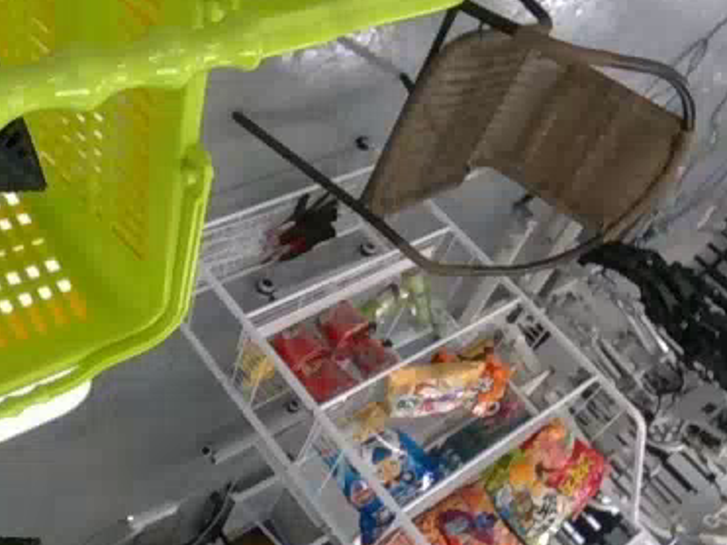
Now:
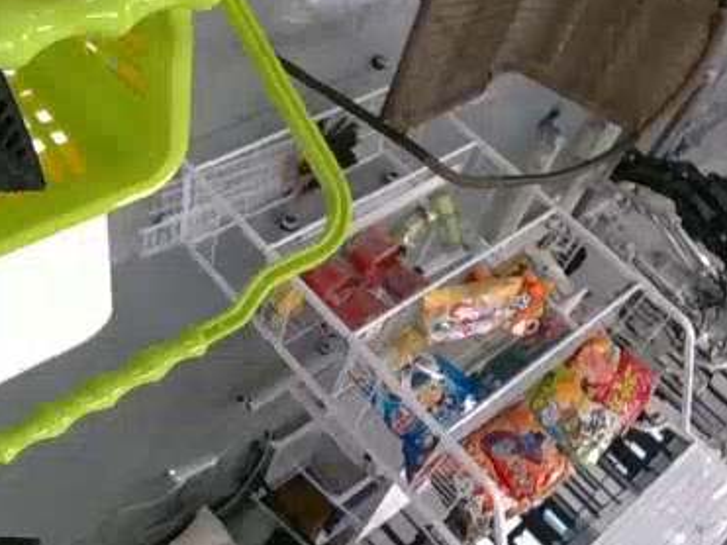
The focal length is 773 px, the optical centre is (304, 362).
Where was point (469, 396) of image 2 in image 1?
[427, 474]
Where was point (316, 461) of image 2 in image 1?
[275, 516]
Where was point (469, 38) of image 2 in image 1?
[448, 136]
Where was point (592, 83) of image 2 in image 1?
[560, 186]
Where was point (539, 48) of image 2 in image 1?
[515, 146]
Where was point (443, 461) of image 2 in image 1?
[397, 538]
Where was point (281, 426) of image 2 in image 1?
[243, 479]
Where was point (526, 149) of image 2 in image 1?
[499, 229]
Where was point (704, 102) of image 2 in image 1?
[671, 195]
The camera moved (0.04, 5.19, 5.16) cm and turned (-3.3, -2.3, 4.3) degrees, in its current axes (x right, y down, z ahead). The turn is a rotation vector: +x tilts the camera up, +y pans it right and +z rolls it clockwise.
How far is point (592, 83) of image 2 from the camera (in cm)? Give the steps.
Match in image 1: (560, 186)
Lens distortion: small
Without the rotation = (560, 186) rotated by (3.3, 2.3, -4.3) degrees = (583, 115)
Disparity in y = 115 - 83 = 32 px
Pixels from centre = 115 - 362 = -247 px
Depth = (focal length * move down - pixels from centre * move ahead) / disparity = (773 * 5.19 - (-247) * 5.16) / 32 = (4011.87 - (-1274.52)) / 32 = 5286.39 / 32 = 165.2 cm
